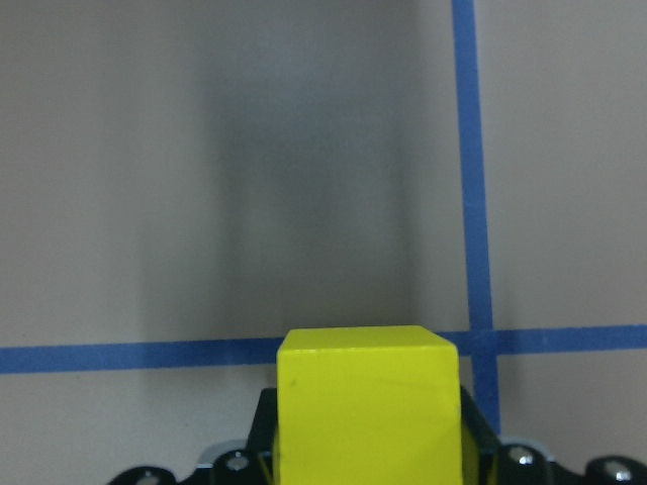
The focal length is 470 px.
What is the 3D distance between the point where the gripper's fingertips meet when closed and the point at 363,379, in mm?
40

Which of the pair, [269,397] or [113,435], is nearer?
[269,397]

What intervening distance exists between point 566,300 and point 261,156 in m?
0.139

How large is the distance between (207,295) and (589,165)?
168mm

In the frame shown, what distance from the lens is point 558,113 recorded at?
0.200m

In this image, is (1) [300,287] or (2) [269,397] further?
(1) [300,287]

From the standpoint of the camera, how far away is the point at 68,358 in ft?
0.590

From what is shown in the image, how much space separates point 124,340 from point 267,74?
0.398 ft

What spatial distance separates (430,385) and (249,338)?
82mm

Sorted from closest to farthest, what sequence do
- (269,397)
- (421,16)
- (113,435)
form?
(269,397) < (113,435) < (421,16)

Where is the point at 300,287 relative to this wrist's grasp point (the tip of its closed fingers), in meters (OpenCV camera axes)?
(-0.023, -0.040, 0.027)

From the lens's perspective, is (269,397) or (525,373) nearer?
(269,397)

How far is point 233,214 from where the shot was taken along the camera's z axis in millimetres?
189

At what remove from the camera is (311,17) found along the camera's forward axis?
0.199 metres

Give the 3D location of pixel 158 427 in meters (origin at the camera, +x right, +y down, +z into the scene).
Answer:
(-0.064, 0.070, 0.179)

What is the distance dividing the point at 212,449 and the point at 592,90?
21.6 centimetres

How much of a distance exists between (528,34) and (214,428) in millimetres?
209

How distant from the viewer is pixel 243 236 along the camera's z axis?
188 millimetres

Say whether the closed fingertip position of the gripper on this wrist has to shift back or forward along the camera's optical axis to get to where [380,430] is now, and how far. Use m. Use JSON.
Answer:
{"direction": "back", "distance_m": 0.036}

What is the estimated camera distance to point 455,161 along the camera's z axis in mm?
196

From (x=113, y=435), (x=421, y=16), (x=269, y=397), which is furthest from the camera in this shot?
(x=421, y=16)

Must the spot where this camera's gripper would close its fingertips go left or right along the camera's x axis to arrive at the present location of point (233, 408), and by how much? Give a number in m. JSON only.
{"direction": "left", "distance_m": 0.049}

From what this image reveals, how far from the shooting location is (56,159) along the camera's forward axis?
0.187 meters

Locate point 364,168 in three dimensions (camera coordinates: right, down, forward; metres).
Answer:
(0.016, -0.031, 0.194)

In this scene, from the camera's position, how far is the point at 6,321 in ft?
0.590

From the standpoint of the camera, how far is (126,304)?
0.601 feet

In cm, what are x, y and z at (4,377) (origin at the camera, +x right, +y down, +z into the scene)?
(-12.3, 5.1, 17.8)
